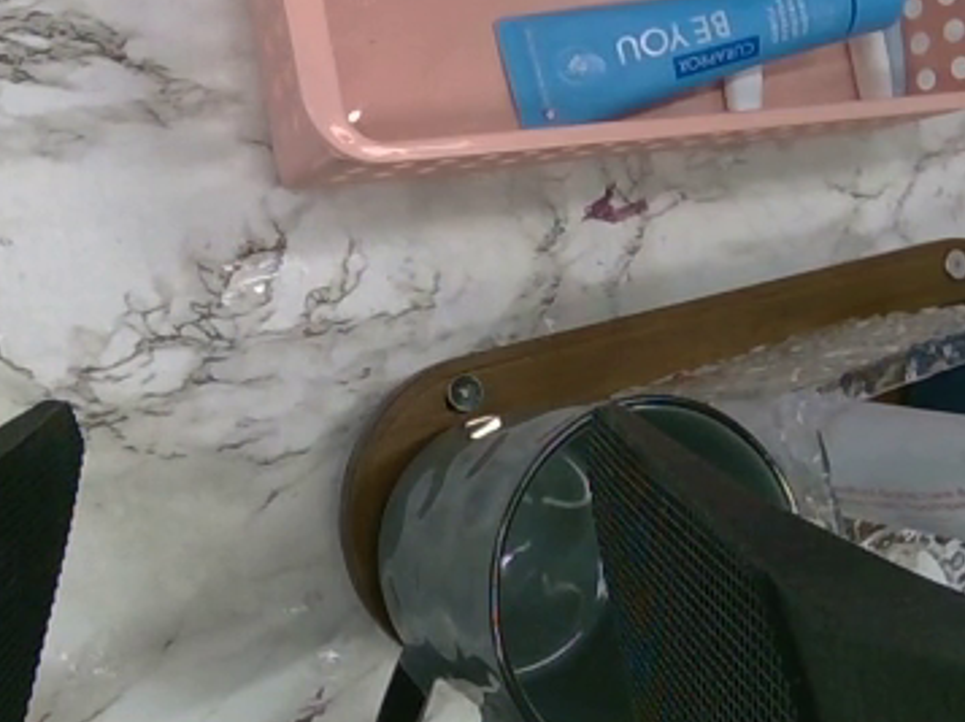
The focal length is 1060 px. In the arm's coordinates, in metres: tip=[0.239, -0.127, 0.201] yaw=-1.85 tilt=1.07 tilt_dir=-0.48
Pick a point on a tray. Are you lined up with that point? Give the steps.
Tray: at (590, 363)
Going straight down, the gripper lands at: (144, 446)
Gap right in the picture: about 0.140 m
Gap up in the picture: about 0.028 m
Picture right, in the arm's axes = (cos(yaw), sin(yaw)) = (cos(-1.85), sin(-1.85)) = (-0.276, -0.961)
Picture up, in the arm's axes = (-sin(yaw), cos(yaw)) = (0.961, -0.276)
Move = gap right * picture right + gap up * picture up = 0.140 * (-0.276, -0.961) + 0.028 * (0.961, -0.276) = (-0.012, -0.142) m
Goal = tip + move = (0.239, -0.127) + (-0.012, -0.142) = (0.227, -0.269) m
Distance to move = sqrt((-0.012)^2 + (-0.142)^2) = 0.143 m
Lined up (within 0.02 m)? 0.143 >= 0.02, so no
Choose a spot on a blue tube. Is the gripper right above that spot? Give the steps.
Blue tube: at (601, 63)
Going straight down, the gripper lands at: (144, 446)
Gap right in the picture: about 0.150 m
Gap up in the picture: about 0.134 m
Picture right, in the arm's axes = (cos(yaw), sin(yaw)) = (cos(-1.85), sin(-1.85)) = (-0.276, -0.961)
Picture up, in the arm's axes = (-sin(yaw), cos(yaw)) = (0.961, -0.276)
Move = gap right * picture right + gap up * picture up = 0.150 * (-0.276, -0.961) + 0.134 * (0.961, -0.276) = (0.087, -0.181) m
Goal = tip + move = (0.239, -0.127) + (0.087, -0.181) = (0.326, -0.308) m
Distance to move = sqrt(0.087^2 + (-0.181)^2) = 0.201 m
Lined up (within 0.02 m)? 0.201 >= 0.02, so no
